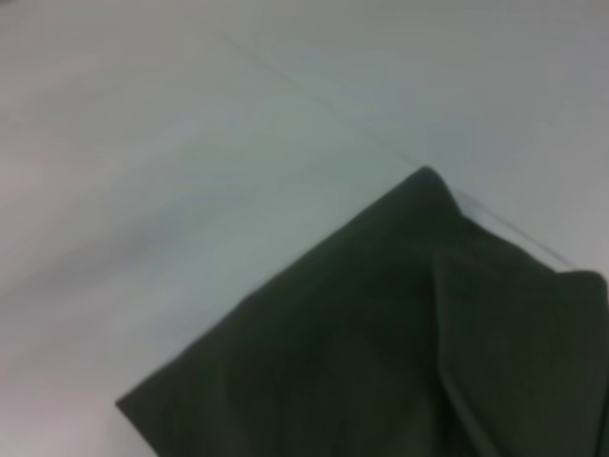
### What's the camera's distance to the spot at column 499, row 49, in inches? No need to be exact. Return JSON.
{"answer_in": 21}

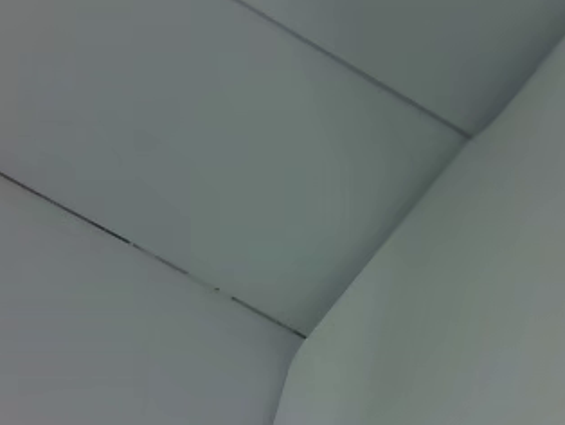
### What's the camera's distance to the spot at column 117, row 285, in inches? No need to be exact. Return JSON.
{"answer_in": 50}

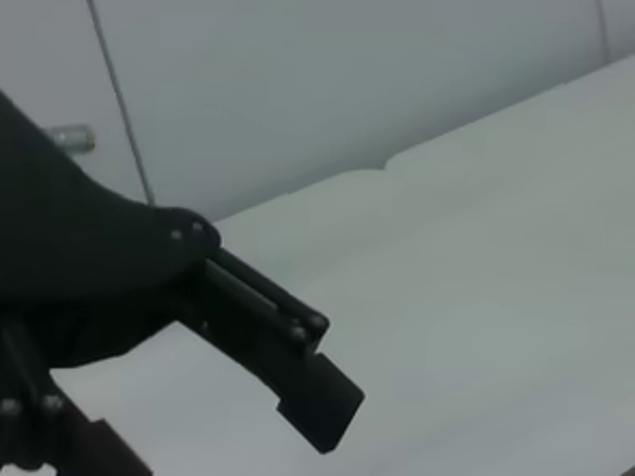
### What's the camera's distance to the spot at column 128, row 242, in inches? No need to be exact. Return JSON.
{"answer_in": 14}

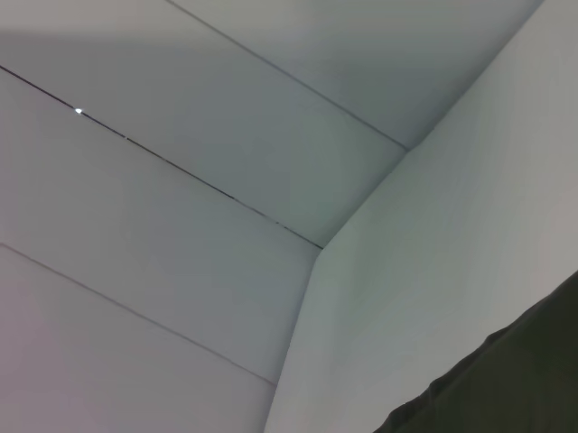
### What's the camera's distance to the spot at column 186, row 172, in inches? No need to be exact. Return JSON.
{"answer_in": 51}

